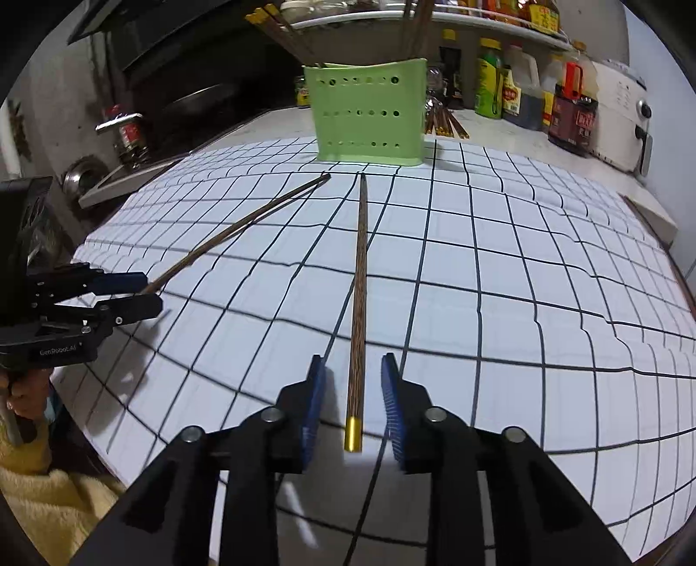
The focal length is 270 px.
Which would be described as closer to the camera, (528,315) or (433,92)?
(528,315)

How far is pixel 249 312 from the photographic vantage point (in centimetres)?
16.2

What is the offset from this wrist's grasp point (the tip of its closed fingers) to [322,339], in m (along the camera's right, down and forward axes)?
(-0.017, -0.014, 0.016)

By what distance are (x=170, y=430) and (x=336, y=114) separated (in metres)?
0.34

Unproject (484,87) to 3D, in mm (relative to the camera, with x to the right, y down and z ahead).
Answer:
(348, -548, 474)

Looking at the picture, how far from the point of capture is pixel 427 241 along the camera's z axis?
193mm

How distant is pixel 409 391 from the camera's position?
9.2 centimetres

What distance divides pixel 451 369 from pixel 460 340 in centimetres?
1.9

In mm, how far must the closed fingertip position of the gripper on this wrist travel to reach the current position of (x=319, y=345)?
26

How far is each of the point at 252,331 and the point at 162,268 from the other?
5.33 inches

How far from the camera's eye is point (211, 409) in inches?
4.77

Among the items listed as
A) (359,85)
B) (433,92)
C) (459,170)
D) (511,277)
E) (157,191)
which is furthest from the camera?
(433,92)

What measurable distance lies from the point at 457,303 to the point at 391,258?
5.6cm

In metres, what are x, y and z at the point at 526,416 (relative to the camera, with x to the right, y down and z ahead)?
(0.087, 0.059, 0.103)

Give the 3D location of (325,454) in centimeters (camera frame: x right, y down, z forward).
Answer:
(-1.2, 7.1, 10.6)

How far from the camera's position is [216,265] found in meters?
0.20

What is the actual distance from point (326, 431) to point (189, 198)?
1.113ft

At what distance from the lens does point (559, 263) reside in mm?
167

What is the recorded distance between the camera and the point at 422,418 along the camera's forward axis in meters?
0.08

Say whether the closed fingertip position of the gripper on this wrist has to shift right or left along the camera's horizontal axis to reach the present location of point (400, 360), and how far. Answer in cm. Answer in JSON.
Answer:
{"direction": "right", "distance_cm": 2.4}

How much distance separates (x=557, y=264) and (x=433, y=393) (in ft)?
0.50

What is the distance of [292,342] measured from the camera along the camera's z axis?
14.6 cm

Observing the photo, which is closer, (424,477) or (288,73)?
(424,477)

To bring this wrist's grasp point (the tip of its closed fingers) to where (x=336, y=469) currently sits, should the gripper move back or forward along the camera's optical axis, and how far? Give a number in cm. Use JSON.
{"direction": "back", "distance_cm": 2.8}

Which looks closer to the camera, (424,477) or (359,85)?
(424,477)

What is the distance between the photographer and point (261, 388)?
0.422 feet

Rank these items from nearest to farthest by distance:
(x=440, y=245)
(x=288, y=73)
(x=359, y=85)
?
(x=440, y=245), (x=359, y=85), (x=288, y=73)
